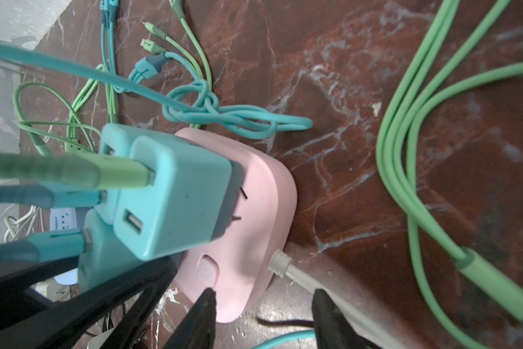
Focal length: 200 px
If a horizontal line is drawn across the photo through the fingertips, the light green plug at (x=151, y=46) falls above it.
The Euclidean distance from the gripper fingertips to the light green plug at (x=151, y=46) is 22.4 cm.
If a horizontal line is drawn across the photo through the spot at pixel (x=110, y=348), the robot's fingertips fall above it.
